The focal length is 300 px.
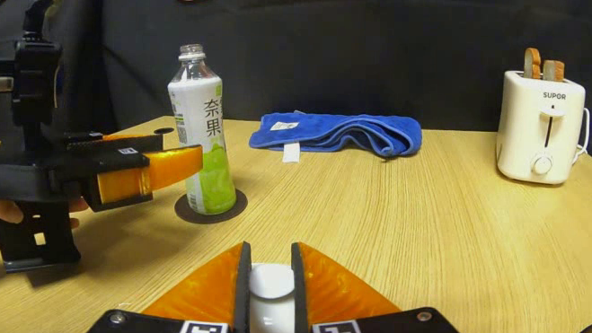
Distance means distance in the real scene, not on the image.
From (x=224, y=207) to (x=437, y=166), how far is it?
306 millimetres

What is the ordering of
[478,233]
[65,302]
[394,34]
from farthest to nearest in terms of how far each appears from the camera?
[394,34] > [478,233] > [65,302]

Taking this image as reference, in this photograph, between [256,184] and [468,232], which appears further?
[256,184]

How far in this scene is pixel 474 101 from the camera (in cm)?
46.4

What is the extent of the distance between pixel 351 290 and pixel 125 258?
22.6 cm

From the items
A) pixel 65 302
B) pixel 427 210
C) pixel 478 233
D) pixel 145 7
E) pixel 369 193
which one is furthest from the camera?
pixel 145 7

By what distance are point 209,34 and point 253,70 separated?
16.1 cm

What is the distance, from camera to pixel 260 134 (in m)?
0.554

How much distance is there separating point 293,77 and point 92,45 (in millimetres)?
780

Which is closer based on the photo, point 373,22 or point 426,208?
point 426,208

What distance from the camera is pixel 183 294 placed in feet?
0.342

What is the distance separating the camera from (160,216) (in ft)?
1.009

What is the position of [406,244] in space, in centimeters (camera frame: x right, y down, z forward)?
(10.3, 8.5, 24.5)

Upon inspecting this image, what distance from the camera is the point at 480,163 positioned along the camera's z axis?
0.381 m

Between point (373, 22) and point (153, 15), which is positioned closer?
point (373, 22)

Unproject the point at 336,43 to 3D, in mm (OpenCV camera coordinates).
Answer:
(86, -273, 517)

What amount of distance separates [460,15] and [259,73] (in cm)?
45.7

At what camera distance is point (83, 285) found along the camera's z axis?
0.186 meters

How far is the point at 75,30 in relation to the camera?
66.4 cm

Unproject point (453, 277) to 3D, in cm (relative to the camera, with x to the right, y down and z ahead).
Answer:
(12.7, 10.7, 19.2)

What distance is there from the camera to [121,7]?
0.691 meters

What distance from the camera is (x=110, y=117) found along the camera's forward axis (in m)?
0.888

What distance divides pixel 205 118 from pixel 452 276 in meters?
0.276
